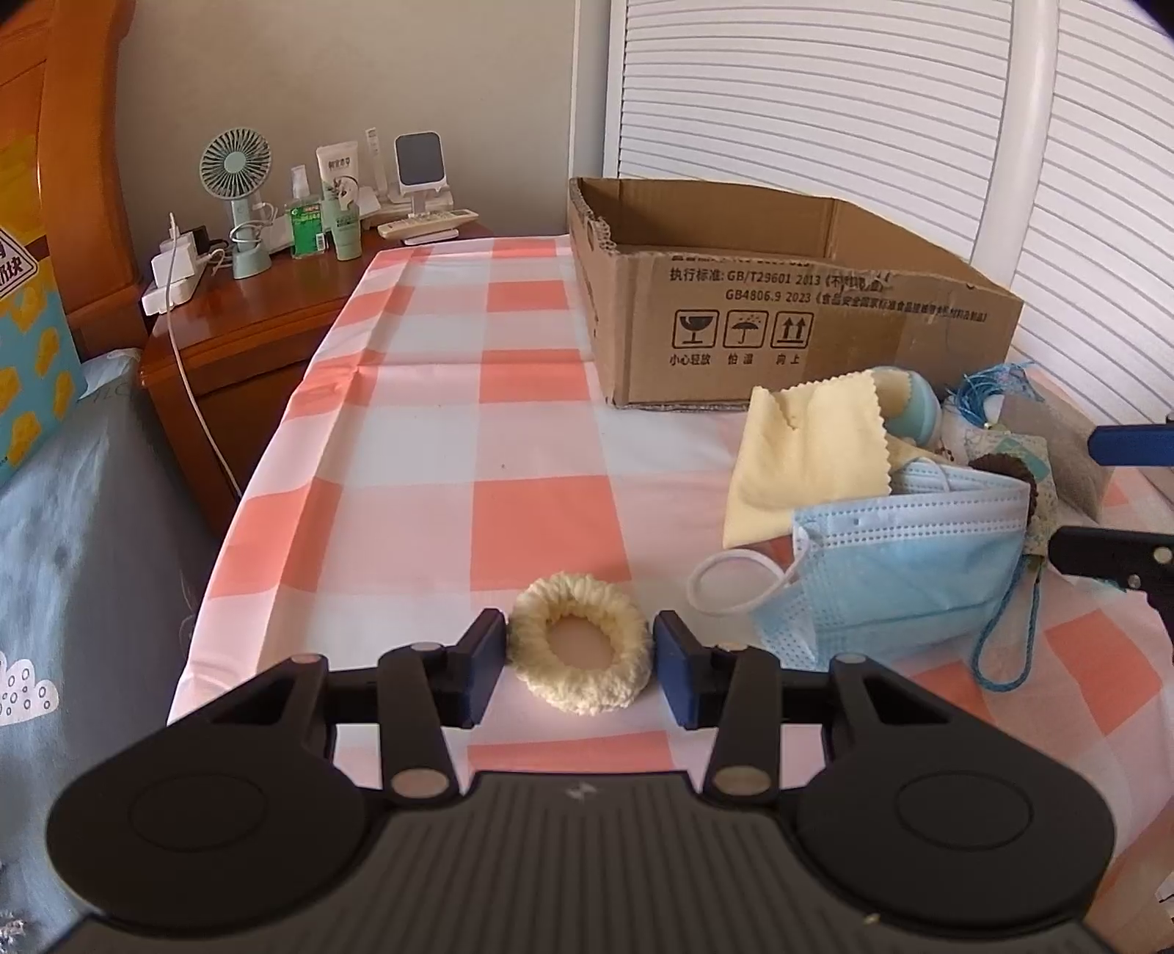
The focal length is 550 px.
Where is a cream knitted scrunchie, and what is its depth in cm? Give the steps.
Location: (564, 594)
Edges: (580, 574), (580, 713)
Size in pixels = 713 - 574 = 139 px
Actual size ≈ 3.9 cm
Distance from the camera = focal length × actual size / size in pixels = 550 × 3.9 / 139 = 15.4 cm
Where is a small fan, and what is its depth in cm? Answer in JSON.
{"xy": [234, 164], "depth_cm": 51.0}
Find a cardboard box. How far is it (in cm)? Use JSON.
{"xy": [715, 289], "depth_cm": 21.8}
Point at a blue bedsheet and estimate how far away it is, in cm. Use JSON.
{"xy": [124, 538], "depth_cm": 34.6}
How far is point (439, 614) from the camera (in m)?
0.17
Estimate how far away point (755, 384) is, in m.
0.25
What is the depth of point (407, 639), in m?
0.16
